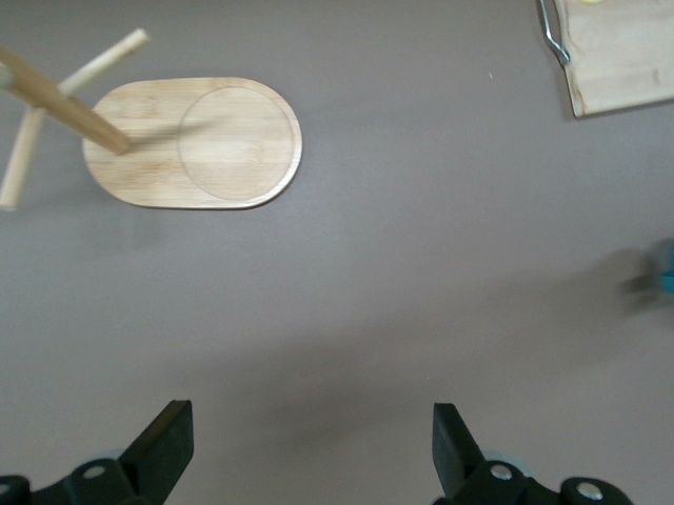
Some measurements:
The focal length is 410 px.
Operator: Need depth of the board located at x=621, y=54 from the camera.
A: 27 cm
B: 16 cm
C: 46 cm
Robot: C
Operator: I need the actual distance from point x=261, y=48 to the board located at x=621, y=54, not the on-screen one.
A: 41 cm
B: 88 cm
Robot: A
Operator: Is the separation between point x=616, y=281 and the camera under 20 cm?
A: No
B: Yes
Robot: A
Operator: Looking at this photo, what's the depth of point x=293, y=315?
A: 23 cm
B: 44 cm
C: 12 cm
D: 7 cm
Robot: B
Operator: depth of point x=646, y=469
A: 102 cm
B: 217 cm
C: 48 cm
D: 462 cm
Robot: C
